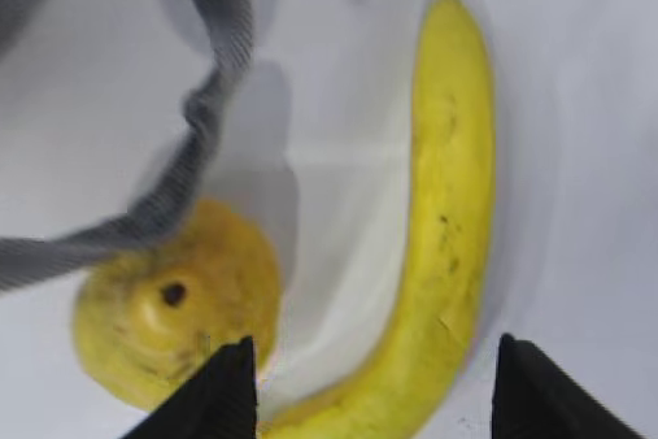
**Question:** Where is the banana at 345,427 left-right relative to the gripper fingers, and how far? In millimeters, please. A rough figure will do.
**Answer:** 9 millimetres left

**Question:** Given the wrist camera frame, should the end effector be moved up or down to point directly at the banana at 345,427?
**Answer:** down

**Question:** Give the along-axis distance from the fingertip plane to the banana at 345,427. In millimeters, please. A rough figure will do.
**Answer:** around 100 millimetres

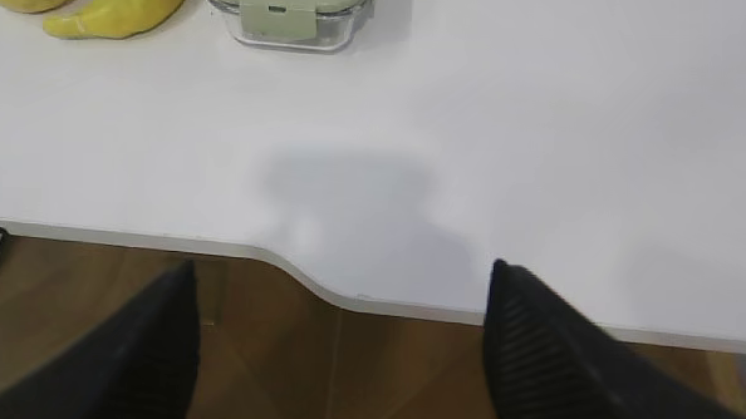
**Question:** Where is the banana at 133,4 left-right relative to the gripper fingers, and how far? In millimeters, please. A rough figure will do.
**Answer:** 128 millimetres left

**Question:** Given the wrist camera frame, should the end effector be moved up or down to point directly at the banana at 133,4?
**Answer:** up

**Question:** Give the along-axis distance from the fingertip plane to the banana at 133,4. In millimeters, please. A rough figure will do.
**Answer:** around 315 millimetres

